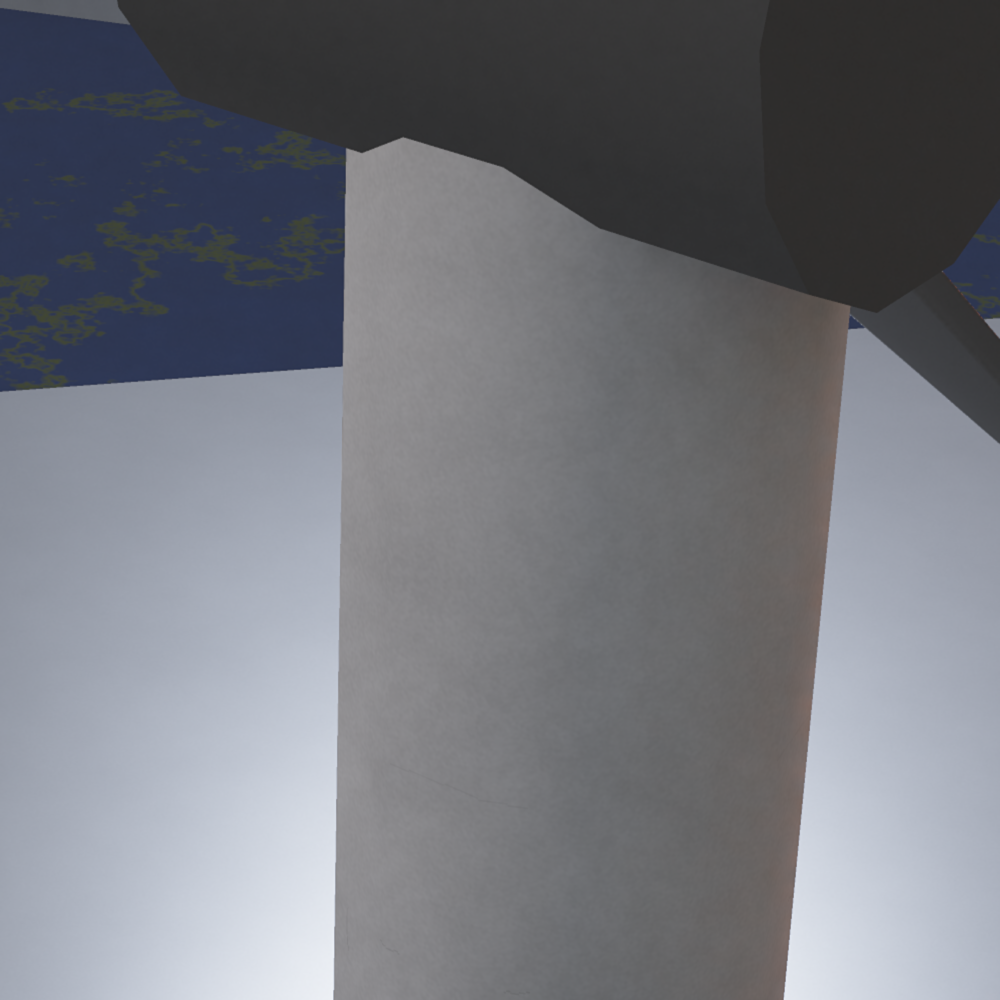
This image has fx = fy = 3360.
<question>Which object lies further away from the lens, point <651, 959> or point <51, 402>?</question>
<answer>Point <51, 402>, it's more distant.</answer>
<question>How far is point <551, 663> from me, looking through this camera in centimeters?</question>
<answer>Approximately 43cm.</answer>
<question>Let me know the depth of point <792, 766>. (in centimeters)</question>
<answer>46cm or so.</answer>
